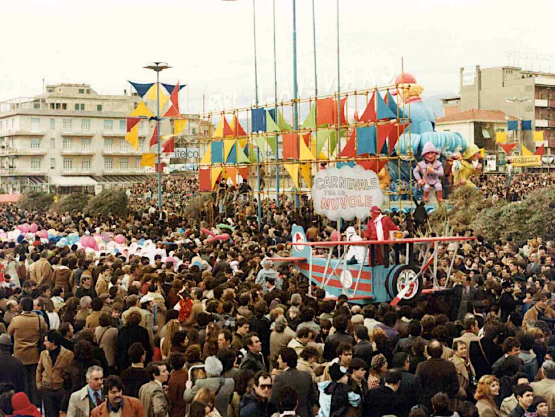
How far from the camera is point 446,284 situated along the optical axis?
43.2ft

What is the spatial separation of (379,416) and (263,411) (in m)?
0.92

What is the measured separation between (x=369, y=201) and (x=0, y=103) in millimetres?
25881

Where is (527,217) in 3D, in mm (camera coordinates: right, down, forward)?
(6053, 213, 21044)

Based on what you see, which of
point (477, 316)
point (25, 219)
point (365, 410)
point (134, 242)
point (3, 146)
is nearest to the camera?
point (365, 410)

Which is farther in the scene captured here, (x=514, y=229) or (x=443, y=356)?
(x=514, y=229)

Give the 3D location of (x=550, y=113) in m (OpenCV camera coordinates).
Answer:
(18.59, -6.49, 59.35)

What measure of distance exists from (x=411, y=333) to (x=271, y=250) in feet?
29.7

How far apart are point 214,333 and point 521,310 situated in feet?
16.6

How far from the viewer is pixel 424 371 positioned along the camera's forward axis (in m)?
7.47

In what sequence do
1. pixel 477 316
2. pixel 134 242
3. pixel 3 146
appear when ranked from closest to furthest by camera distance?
pixel 477 316, pixel 134 242, pixel 3 146

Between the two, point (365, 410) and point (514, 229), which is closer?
point (365, 410)

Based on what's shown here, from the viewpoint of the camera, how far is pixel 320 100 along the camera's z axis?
26.2 metres

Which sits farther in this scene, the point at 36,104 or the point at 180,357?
the point at 36,104

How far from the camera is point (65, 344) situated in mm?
8400

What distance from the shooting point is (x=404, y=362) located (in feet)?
24.9

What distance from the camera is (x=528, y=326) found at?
9.79 m

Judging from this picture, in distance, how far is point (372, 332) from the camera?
841cm

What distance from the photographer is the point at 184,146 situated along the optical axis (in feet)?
175

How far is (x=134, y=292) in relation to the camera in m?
10.9

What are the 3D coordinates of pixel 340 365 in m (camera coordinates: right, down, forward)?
(0.54, 1.33, 7.36)

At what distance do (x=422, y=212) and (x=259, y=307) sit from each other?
6677 millimetres

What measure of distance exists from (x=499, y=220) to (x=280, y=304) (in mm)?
12887
